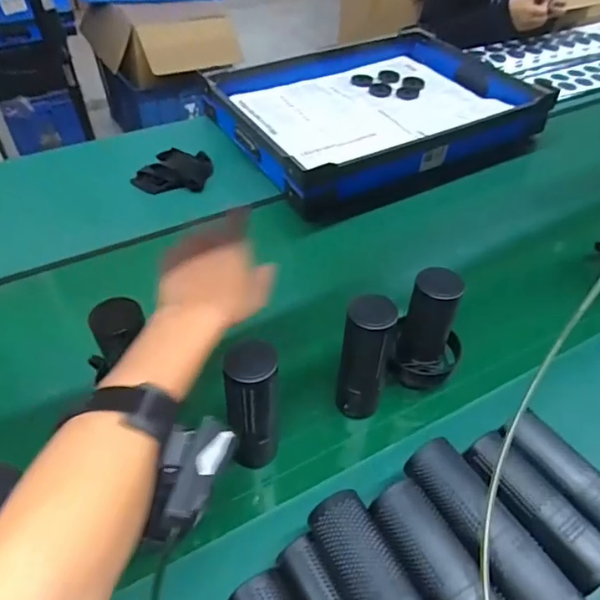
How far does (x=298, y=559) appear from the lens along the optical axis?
46.8 cm

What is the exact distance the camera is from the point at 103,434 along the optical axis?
28.9 cm

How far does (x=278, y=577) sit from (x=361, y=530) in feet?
0.292

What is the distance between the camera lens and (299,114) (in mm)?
1131

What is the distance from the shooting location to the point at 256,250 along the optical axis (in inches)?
34.05

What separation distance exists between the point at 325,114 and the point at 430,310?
2.355 ft

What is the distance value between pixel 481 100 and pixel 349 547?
1.036 m

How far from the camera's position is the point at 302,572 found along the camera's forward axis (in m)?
0.460

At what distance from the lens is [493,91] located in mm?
1195

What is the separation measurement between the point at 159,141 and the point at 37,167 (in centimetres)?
27.4

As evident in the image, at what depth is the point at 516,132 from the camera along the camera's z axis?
39.99 inches

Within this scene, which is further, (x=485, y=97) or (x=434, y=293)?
(x=485, y=97)

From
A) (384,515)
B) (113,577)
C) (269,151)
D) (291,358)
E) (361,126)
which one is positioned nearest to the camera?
(113,577)

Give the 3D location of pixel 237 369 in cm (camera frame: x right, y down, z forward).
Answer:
(-6.2, 6.9, 49.8)

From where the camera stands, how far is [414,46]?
1.308 metres

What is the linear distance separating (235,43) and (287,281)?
177.2 centimetres

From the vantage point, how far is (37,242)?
1161 millimetres

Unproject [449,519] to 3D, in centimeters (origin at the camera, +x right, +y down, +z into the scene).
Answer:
(13.3, 19.6, 45.0)

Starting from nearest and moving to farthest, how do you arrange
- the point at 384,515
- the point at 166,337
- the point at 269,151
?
the point at 166,337, the point at 384,515, the point at 269,151

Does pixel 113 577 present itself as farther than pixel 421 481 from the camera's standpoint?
No

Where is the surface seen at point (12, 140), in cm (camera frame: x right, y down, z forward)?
(-121.2, -67.0, 212.3)

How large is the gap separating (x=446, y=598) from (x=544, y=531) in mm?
147

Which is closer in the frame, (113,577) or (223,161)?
(113,577)
